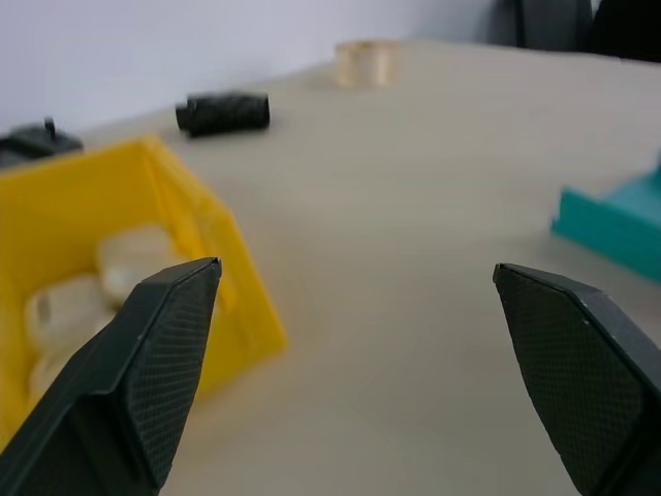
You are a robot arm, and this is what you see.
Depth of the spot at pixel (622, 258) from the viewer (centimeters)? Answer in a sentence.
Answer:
Seen from the camera, the spot at pixel (622, 258) lies at a depth of 24.5 centimeters.
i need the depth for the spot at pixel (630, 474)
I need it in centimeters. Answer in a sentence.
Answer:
The camera sees the spot at pixel (630, 474) at a depth of 6.0 centimeters.
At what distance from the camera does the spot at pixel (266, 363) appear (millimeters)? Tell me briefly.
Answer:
The depth of the spot at pixel (266, 363) is 197 millimeters.
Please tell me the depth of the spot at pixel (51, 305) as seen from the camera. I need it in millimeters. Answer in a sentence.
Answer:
From the lens, the spot at pixel (51, 305) is about 228 millimeters away.
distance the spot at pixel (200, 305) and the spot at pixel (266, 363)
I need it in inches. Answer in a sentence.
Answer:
The real-world distance between the spot at pixel (200, 305) and the spot at pixel (266, 363) is approximately 4.7 inches.
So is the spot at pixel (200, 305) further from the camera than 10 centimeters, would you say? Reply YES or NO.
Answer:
NO.
